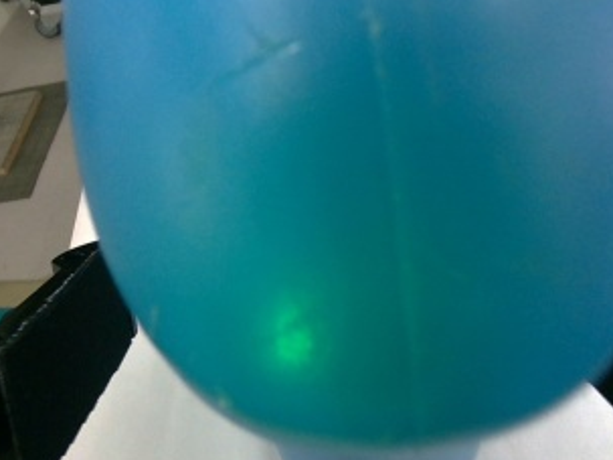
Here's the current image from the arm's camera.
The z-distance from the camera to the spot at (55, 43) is 1.99 m.
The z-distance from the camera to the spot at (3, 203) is 1.33 m.
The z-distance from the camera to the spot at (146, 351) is 0.19 m.
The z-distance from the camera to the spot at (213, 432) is 0.17 m.
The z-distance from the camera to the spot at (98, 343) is 0.08 m.
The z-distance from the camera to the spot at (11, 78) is 1.84 m.
